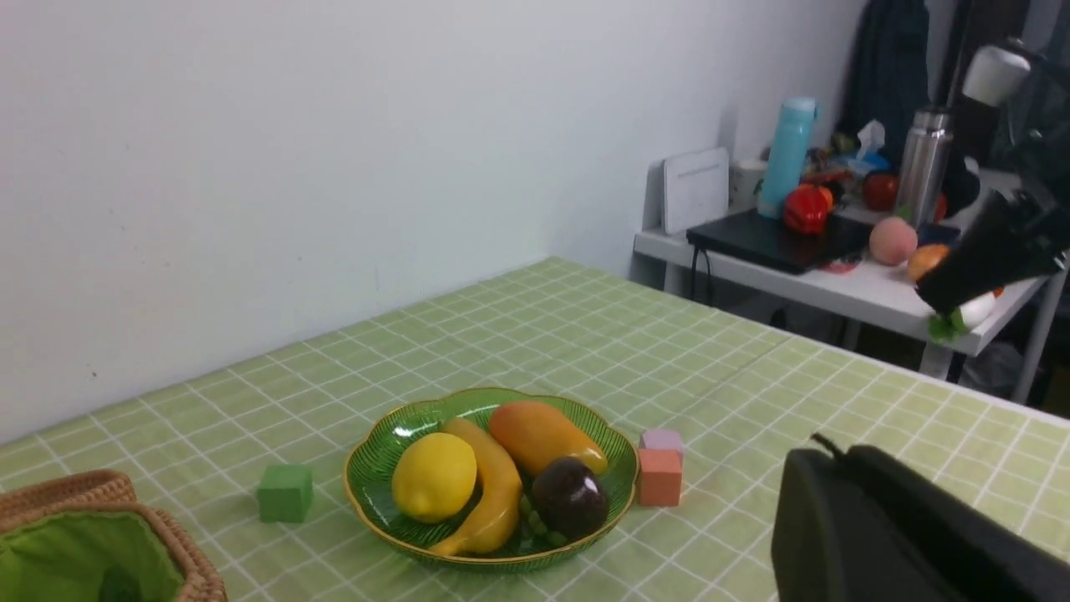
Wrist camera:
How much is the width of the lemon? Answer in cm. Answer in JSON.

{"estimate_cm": 6.4}

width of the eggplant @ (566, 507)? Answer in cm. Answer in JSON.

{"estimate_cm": 6.6}

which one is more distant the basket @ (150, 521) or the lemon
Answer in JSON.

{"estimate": "lemon"}

